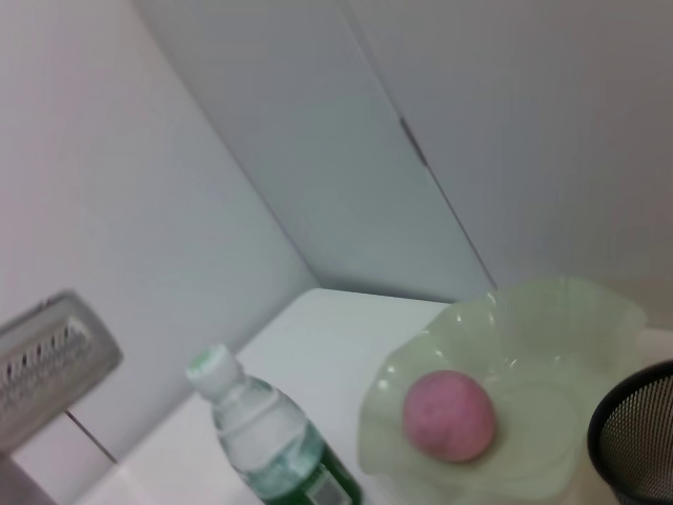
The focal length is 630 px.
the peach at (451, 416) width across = 6.7 centimetres
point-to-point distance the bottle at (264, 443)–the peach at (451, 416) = 13.0 centimetres
